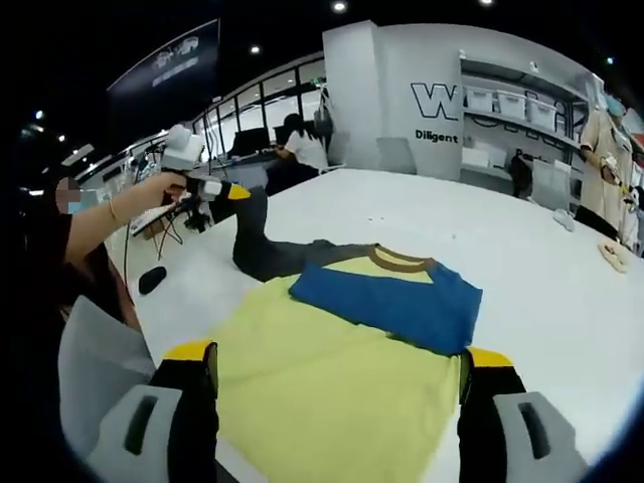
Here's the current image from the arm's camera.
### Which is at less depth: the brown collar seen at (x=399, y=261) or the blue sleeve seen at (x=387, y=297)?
The closer one is the blue sleeve.

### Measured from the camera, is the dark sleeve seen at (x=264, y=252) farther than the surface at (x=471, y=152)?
No

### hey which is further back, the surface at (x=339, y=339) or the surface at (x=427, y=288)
The surface at (x=427, y=288) is deeper.

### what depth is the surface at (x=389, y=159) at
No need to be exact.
Roughly 183 centimetres from the viewpoint.

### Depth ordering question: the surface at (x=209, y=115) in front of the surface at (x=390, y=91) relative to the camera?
No

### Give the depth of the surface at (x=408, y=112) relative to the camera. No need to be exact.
That's 205 centimetres.

